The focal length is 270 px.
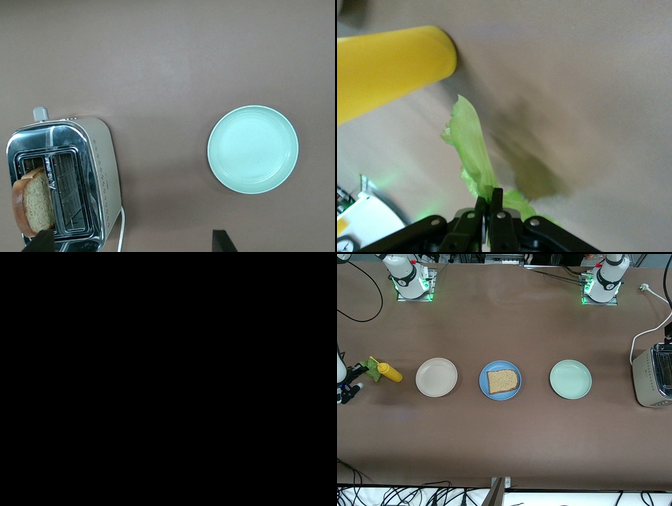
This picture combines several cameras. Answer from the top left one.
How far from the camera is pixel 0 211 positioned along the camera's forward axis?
0.637m

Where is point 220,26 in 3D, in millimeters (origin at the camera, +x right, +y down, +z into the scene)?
(115, -218, 601)

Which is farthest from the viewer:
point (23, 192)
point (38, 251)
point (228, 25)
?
point (228, 25)

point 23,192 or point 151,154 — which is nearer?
point 23,192

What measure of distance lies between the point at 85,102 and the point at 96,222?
284mm

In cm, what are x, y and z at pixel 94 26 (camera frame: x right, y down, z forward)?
(-16.5, -22.6, 60.1)

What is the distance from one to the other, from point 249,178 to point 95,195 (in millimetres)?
355

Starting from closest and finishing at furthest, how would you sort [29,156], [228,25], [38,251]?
1. [38,251]
2. [29,156]
3. [228,25]

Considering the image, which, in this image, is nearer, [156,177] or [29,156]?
[29,156]

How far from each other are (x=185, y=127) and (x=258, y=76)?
0.197 meters

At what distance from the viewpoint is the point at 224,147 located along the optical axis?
2.021 feet

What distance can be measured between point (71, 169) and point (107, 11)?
36.3 cm

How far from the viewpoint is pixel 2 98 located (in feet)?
2.017

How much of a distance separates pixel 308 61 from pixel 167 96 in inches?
12.49

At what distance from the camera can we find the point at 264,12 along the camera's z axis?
59.9 centimetres

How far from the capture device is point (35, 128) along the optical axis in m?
0.439

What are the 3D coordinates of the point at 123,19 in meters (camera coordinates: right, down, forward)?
(-0.099, -0.238, 0.600)

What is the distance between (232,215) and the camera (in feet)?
2.080

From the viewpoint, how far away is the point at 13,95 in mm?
614

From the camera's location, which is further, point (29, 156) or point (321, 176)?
point (321, 176)

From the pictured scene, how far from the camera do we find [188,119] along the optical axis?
2.026 feet

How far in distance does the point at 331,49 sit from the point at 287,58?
95mm

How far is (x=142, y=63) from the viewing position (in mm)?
608
